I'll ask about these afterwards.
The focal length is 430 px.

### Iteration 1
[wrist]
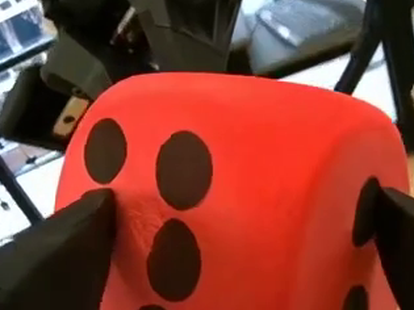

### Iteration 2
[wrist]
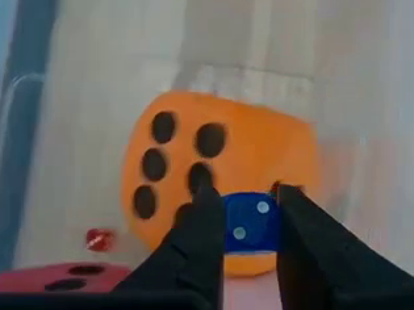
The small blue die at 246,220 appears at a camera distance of 10 cm.
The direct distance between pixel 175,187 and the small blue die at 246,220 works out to 12 cm.
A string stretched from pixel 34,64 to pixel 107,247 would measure 14 cm.
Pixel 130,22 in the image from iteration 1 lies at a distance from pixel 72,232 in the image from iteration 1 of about 13 cm.
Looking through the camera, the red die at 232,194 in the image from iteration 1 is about 9 cm away.
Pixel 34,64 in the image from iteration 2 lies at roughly 31 cm from the camera.
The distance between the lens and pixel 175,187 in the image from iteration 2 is 21 cm.
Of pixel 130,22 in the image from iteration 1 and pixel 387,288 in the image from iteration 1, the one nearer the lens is pixel 387,288 in the image from iteration 1.
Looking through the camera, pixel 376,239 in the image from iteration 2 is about 28 cm away.
